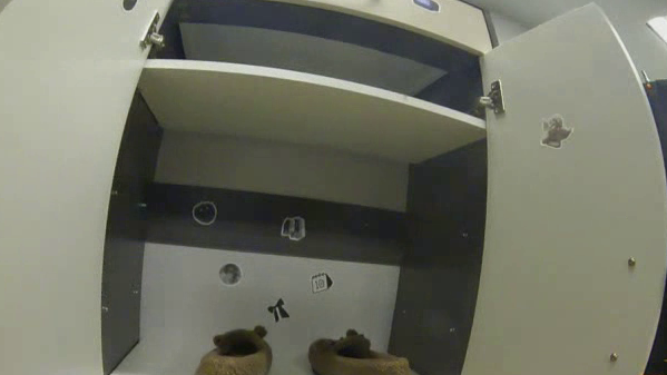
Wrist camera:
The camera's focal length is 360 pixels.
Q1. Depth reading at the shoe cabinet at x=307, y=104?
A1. 20.2 inches.

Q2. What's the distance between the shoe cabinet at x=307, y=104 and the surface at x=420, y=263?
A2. 14.5 inches.

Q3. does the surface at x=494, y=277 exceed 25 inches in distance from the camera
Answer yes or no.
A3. No.

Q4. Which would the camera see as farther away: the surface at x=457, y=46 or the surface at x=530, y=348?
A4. The surface at x=457, y=46.

